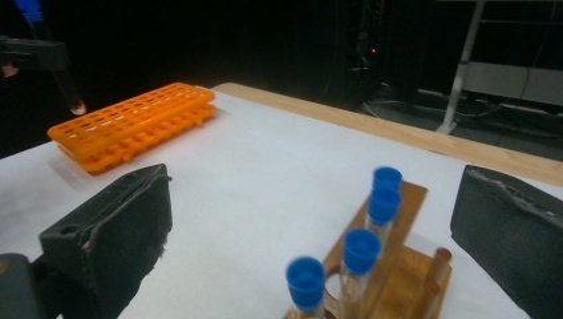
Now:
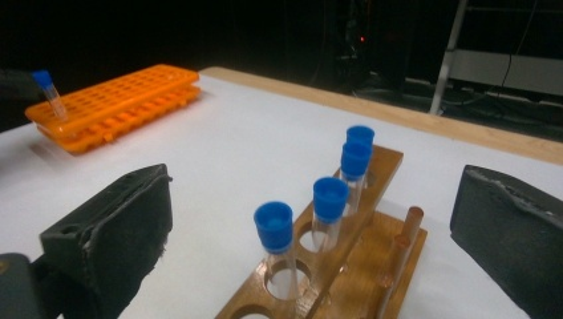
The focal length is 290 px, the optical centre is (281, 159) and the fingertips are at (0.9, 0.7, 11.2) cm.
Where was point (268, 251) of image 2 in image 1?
[299, 308]
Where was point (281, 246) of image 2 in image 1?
[312, 303]
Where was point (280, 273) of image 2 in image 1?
out of view
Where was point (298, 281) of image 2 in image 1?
out of view
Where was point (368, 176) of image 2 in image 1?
[394, 216]
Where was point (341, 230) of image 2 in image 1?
[370, 279]
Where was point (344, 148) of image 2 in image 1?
[372, 193]
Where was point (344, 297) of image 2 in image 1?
out of view
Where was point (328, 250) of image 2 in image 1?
[357, 300]
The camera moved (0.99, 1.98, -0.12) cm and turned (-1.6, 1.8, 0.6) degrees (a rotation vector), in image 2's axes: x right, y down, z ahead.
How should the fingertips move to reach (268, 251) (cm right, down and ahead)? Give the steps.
Match in image 1: (299, 308)
Lens distortion: small
Corrected for the turn = (299, 308) rotated by (1.6, -1.8, -0.6) degrees = (291, 298)
Disparity in y = 298 − 251 = 47 px
Pixels from centre = 298 − 159 = 139 px
Depth = (focal length × move down − pixels from centre × move ahead) / disparity = (290 × 1.98 − 139 × (-0.12)) / 47 = (574.2 − (-16.68)) / 47 = 590.88 / 47 = 12.6 cm
Right of the camera = (x − centre x) × depth / focal length = (268 − 281) × 12.6 / 290 = -0.6 cm
Down from the camera = (y − centre y) × depth / focal length = (251 − 159) × 12.6 / 290 = 4.0 cm
From the fingertips = (right, down, depth) − fingertips = (-0.6, 4.0, 12.6) − (0.9, 0.7, 11.2) = (-1.5, 3.3, 1.4) cm
Between the fingers? no
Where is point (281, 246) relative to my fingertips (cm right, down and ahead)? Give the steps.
Match in image 1: (312, 303)
Lens distortion: small
Corrected for the turn = (312, 303) rotated by (1.6, -1.8, -0.6) degrees = (304, 292)
Disparity in y = 292 − 246 = 46 px
Pixels from centre = 292 − 159 = 133 px
Depth = (focal length × move down − pixels from centre × move ahead) / disparity = (290 × 1.98 − 133 × (-0.12)) / 46 = (574.2 − (-15.96)) / 46 = 590.16 / 46 = 12.8 cm
Right of the camera = (x − centre x) × depth / focal length = (281 − 281) × 12.8 / 290 = 0.0 cm
Down from the camera = (y − centre y) × depth / focal length = (246 − 159) × 12.8 / 290 = 3.8 cm
From the fingertips = (right, down, depth) − fingertips = (0.0, 3.8, 12.8) − (0.9, 0.7, 11.2) = (-0.9, 3.1, 1.6) cm
Between the fingers? no
